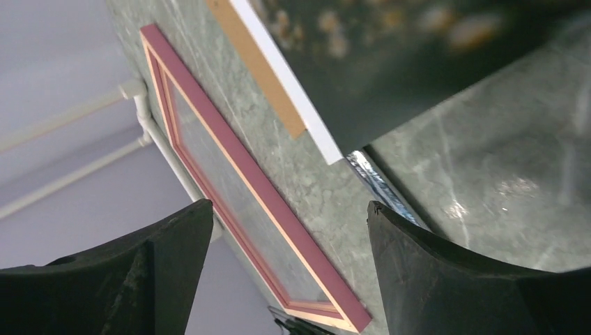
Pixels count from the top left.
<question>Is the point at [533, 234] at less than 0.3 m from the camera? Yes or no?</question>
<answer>yes</answer>
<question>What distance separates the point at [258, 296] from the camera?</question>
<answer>about 0.936 m</answer>
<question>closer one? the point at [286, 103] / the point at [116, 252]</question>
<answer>the point at [116, 252]</answer>
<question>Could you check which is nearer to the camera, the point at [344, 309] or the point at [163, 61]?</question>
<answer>the point at [344, 309]</answer>
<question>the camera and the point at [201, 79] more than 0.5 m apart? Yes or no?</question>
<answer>no</answer>
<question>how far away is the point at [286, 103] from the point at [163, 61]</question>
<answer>about 0.243 m</answer>
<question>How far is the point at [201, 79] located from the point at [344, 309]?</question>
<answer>about 0.298 m</answer>
